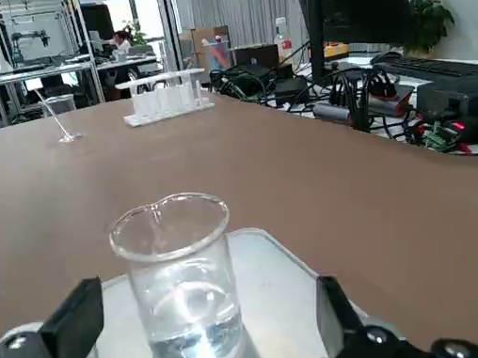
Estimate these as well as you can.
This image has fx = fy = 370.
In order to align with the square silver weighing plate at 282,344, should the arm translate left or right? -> Right
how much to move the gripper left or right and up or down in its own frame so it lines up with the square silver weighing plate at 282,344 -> Right: 3.5 cm; down: 5.1 cm
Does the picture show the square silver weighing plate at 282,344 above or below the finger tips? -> Below
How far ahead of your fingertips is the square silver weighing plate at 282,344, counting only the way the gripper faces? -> Roughly 2.9 cm
